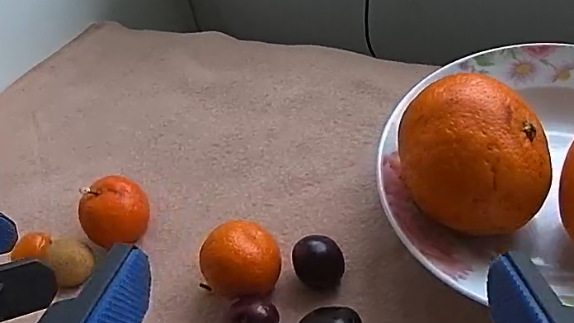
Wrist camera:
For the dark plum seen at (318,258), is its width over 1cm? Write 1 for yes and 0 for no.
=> 1
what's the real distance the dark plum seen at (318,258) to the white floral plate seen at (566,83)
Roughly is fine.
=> 17cm
